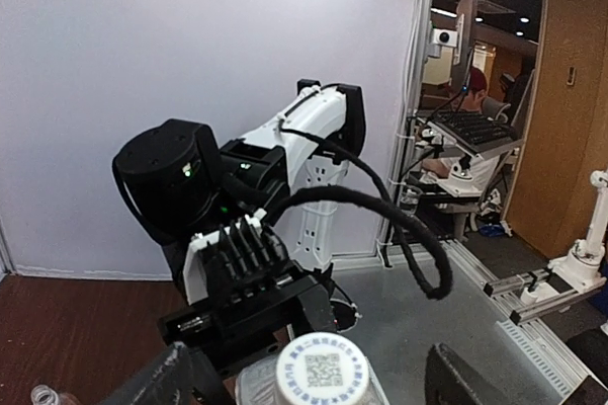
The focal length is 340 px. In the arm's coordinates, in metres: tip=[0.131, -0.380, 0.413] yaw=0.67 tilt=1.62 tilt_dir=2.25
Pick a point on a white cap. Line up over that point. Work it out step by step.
White cap: pixel (322, 368)
Spot straight below the gripper: (309, 365)
Error right in the image ≈ 0.003 m
Error up in the image ≈ -0.003 m
Image right, in the arm's axes = (cos(yaw), sin(yaw)) = (cos(0.67), sin(0.67)) = (0.784, 0.621)
Image up, in the arm's axes = (-sin(yaw), cos(yaw)) = (-0.621, 0.784)
Move = error right * image right + error up * image up = 0.003 * (0.784, 0.621) + (-0.003) * (-0.621, 0.784) = (0.004, 0.000) m
Goal = tip + move = (0.131, -0.380) + (0.004, 0.000) = (0.135, -0.380) m
Distance to move = sqrt(0.004^2 + 0.000^2) = 0.004 m
Lined up before the move (within 0.02 m)? 0.004 < 0.02, so yes
